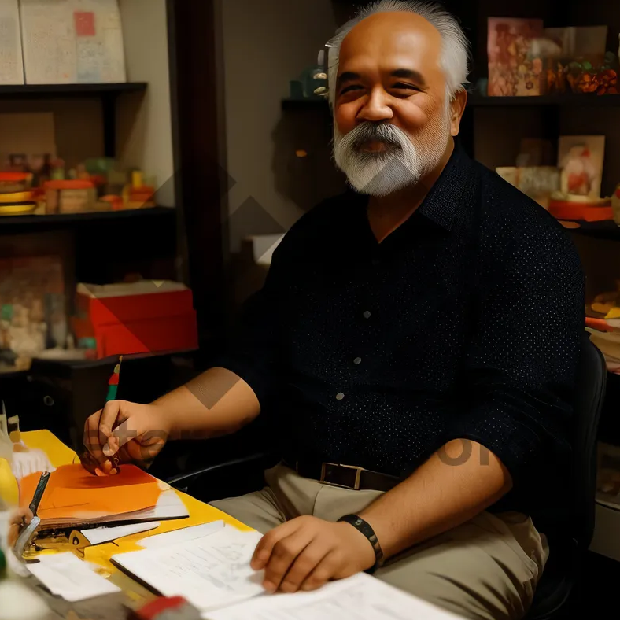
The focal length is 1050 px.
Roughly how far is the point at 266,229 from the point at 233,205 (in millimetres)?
167

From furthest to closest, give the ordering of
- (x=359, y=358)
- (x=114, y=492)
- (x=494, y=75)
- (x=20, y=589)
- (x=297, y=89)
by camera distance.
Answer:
(x=297, y=89), (x=494, y=75), (x=359, y=358), (x=114, y=492), (x=20, y=589)

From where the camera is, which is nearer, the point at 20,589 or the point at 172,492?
the point at 20,589

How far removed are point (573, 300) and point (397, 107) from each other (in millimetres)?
552

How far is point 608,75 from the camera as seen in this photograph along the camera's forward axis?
2.91 meters

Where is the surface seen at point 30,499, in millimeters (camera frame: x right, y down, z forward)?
(-467, 316, 1749)

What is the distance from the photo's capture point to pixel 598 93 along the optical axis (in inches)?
114

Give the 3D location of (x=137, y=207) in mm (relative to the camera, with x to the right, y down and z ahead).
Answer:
(-557, -332, 3368)

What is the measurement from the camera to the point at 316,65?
367cm

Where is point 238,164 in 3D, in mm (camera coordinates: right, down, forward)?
(-246, -500, 3572)

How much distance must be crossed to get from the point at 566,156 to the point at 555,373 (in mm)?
1421

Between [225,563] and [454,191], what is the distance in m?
0.98

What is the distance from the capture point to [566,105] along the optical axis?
3103 mm

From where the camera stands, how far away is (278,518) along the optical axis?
220 cm

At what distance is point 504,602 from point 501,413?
0.34 m

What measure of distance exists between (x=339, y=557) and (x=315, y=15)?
263 cm

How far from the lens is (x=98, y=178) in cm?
345

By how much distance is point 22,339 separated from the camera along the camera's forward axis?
10.8ft

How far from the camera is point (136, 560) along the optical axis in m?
1.55

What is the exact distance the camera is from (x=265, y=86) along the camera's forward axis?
12.0 feet

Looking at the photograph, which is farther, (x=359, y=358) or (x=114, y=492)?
(x=359, y=358)

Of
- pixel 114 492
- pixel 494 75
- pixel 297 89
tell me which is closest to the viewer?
pixel 114 492

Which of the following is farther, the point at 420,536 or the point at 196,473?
the point at 196,473
